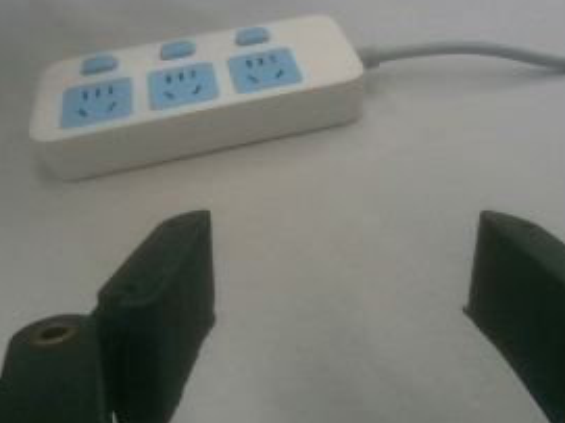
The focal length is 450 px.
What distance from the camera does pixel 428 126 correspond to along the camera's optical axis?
23.5cm

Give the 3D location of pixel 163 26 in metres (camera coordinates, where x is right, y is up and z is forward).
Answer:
(-0.080, 0.126, 0.310)

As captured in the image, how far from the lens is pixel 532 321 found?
8.0 cm

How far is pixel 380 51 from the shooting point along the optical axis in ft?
0.839

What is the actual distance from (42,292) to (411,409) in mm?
153

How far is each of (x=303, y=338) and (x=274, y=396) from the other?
0.077ft

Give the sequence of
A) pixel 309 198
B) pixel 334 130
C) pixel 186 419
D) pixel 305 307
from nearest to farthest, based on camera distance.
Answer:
pixel 186 419
pixel 305 307
pixel 309 198
pixel 334 130

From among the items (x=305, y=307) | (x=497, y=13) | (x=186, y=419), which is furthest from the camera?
(x=497, y=13)

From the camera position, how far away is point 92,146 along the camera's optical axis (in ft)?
0.710

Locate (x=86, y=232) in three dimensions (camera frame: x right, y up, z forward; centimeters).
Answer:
(-8.9, -0.9, 21.0)

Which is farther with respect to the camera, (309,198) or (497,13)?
(497,13)

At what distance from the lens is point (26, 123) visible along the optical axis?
25.9 cm

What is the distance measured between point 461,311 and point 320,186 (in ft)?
0.277

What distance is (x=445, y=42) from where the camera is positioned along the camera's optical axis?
0.833ft

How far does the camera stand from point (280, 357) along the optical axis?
0.549 ft

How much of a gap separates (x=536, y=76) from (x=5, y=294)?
293mm

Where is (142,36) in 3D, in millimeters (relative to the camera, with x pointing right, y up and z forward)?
(-92, 116, 303)

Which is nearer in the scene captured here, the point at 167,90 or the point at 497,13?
the point at 167,90

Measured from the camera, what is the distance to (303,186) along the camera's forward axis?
0.217 metres

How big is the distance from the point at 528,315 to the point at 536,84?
21.7 cm

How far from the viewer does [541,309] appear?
7.7 cm

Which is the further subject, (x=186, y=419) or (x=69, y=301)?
(x=69, y=301)

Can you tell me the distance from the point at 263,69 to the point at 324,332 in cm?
13.2
